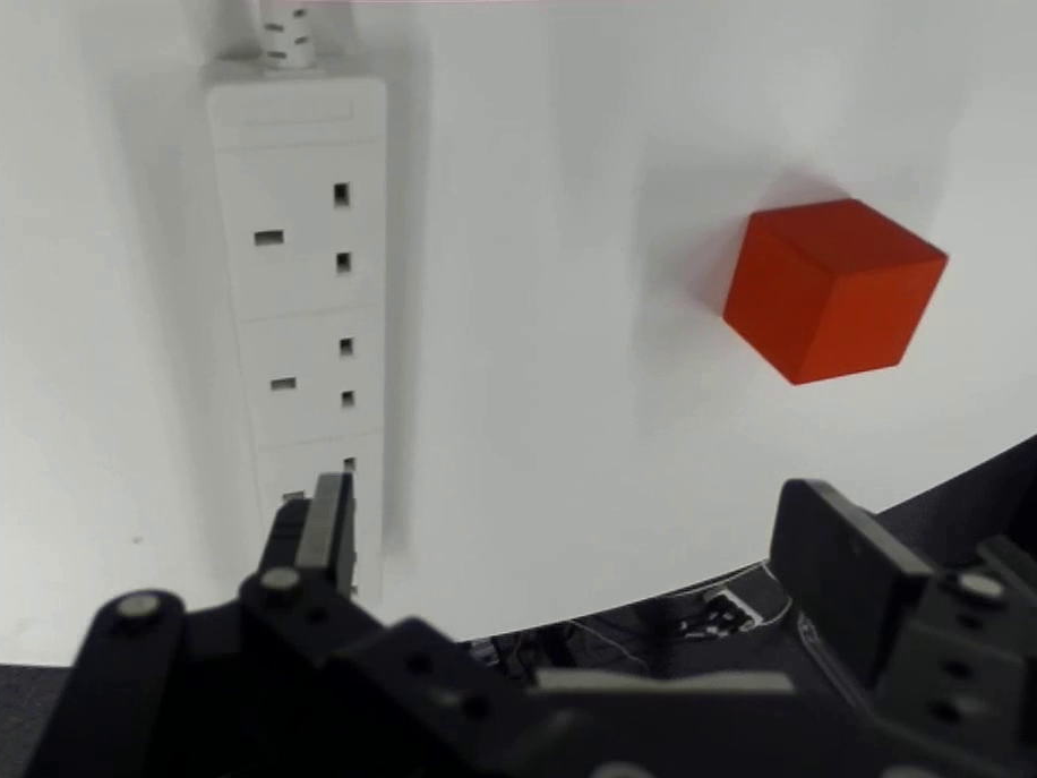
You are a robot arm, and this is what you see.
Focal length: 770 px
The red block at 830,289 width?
7.6 cm.

